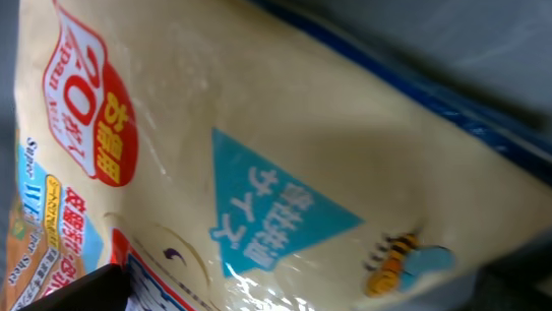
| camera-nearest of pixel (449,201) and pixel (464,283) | pixel (449,201) |
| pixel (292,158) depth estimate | 6 cm |
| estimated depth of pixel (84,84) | 8 cm |
